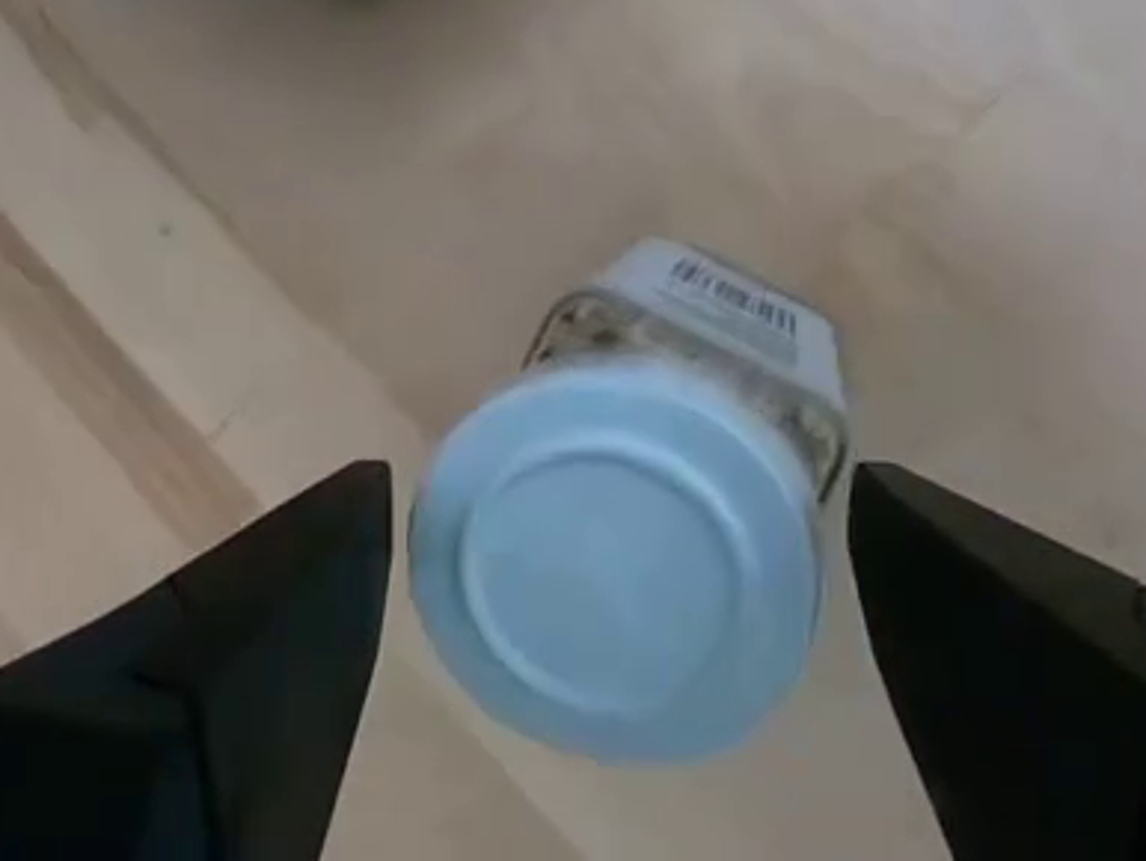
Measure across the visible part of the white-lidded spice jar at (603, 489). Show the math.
True size: about 4.1 cm
Opposite edges: (448, 438), (825, 564)
Size in the image = sqrt((825 - 448)^2 + (564 - 438)^2) = 397 px
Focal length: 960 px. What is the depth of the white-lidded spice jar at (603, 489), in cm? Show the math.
Depth = focal length * true size / size in the image = 960 * 4.1 / 397 = 9.9 cm
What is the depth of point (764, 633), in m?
0.10
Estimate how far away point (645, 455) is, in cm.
9.6
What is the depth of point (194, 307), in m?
0.23
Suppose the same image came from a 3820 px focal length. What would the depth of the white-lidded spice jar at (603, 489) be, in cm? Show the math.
Depth = focal length * true size / size in the image = 3820 * 4.1 / 397 = 39.5 cm
